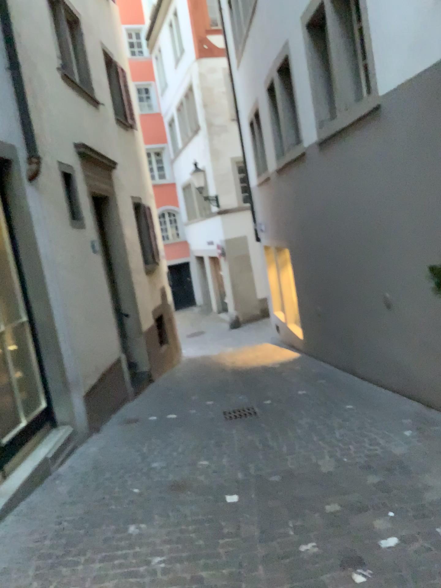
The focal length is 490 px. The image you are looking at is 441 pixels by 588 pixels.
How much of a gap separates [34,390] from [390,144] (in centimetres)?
394

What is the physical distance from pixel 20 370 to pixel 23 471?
0.87 meters

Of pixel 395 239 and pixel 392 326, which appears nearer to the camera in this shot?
pixel 395 239

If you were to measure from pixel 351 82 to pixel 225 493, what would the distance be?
12.8 ft

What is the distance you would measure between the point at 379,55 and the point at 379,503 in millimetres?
3540

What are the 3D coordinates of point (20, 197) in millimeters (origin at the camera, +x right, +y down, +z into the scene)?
(-1858, -842, 4621)

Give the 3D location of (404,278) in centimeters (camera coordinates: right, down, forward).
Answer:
(168, -9, 450)

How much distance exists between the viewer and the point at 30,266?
473 cm

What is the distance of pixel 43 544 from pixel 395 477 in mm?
2201

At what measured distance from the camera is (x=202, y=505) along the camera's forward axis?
127 inches

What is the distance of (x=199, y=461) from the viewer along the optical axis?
407 centimetres

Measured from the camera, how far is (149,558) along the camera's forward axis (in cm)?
266

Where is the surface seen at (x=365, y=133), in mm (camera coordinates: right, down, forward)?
(1388, -1470, 4707)

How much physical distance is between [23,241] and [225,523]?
10.4 feet

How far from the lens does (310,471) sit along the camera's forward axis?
138 inches

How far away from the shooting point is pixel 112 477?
12.9 feet

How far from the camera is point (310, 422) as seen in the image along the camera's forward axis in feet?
15.2

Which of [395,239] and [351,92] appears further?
[351,92]

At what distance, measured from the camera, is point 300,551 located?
2.50 m

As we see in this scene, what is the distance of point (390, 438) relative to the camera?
3.85 m
